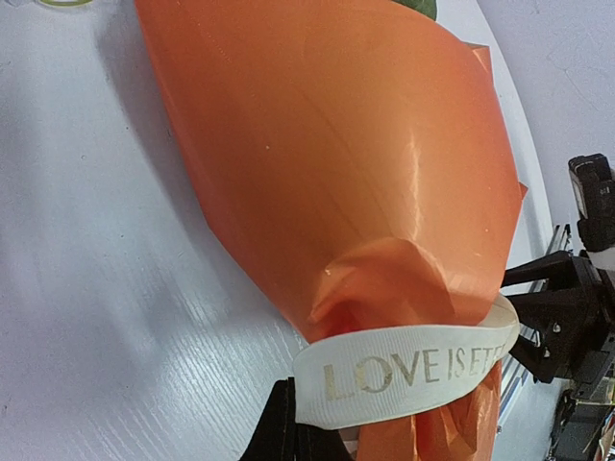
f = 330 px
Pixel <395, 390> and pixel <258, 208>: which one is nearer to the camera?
Pixel <395, 390>.

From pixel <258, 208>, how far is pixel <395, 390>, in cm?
~6.2 cm.

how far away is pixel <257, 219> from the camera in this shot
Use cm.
~9.6 cm.

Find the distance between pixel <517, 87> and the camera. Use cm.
~50.5 cm.

